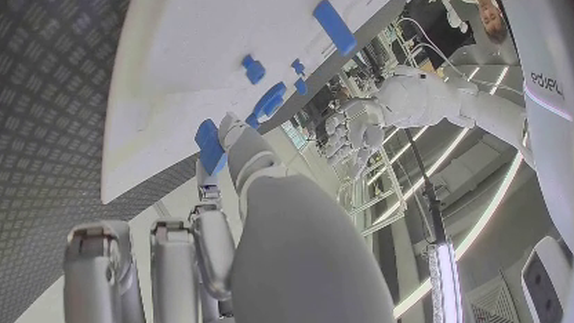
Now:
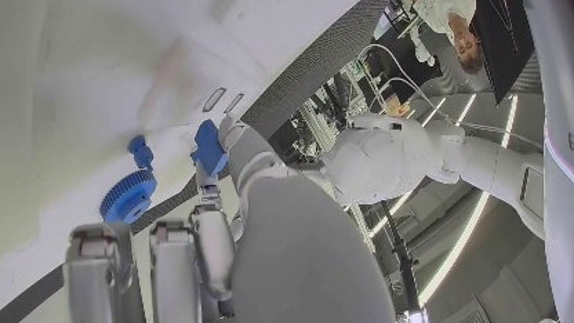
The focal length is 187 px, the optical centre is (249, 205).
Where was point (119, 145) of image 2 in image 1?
[289, 60]
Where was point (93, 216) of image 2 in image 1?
[248, 106]
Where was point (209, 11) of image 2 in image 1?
[342, 10]
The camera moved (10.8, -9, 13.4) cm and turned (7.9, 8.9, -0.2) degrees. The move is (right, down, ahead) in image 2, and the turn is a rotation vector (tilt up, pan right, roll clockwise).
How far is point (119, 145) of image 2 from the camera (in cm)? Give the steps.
In image 1: (289, 60)
Lens distortion: too large to triangulate
Estimated depth ≈ 10.9 cm
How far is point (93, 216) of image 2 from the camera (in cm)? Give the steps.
In image 1: (248, 106)
Lens distortion: too large to triangulate
Estimated depth ≈ 14.4 cm
